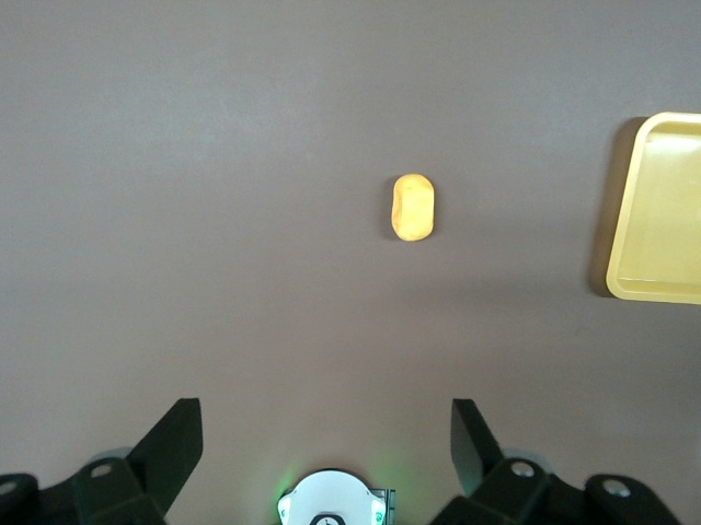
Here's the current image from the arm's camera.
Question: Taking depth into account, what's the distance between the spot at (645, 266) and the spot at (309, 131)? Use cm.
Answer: About 53.9cm, straight-line.

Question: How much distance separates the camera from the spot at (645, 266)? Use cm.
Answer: It's roughly 63.3cm from the lens.

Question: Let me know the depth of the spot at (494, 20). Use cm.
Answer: About 56.3cm.

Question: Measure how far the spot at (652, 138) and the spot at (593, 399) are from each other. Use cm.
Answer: Just about 41.1cm.

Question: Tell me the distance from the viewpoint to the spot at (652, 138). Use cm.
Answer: The depth is 59.0cm.

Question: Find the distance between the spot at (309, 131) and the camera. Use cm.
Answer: Around 60.7cm.

